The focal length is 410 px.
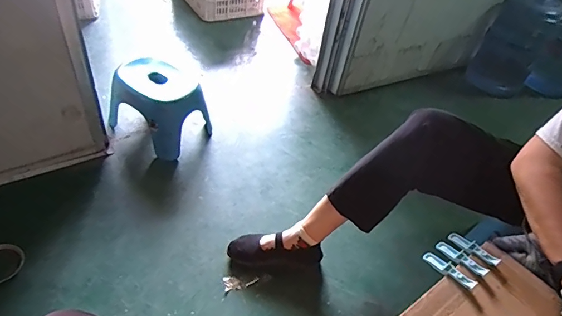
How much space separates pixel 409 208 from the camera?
1.29m

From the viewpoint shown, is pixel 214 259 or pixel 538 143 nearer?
pixel 538 143

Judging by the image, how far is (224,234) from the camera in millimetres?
1096

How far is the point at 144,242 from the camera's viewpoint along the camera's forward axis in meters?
1.04

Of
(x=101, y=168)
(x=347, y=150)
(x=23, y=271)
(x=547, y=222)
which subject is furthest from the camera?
(x=347, y=150)

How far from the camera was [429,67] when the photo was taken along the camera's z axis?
1.73 meters

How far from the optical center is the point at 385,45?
150.1 cm

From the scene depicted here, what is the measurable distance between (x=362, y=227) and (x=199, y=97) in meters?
0.57

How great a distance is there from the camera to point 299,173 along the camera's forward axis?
1.26 m

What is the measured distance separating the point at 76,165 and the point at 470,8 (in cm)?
148.3

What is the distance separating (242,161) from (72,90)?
0.50 meters

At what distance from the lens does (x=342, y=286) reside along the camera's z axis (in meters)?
1.03

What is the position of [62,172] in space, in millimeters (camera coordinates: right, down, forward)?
(-606, 42, 1120)

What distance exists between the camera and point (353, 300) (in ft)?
3.31

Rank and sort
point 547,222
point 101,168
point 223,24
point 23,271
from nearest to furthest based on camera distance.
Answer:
1. point 547,222
2. point 23,271
3. point 101,168
4. point 223,24

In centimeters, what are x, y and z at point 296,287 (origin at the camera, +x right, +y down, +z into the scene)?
(3.7, 32.7, 100.9)

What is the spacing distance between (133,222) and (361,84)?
3.150 ft

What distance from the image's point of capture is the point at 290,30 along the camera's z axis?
1817 mm

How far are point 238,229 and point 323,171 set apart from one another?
332 millimetres

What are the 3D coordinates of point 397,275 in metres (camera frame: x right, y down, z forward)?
(0.315, 0.319, 1.092)

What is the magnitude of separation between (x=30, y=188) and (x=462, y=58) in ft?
5.47

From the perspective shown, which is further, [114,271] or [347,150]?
[347,150]

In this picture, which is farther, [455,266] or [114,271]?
[114,271]
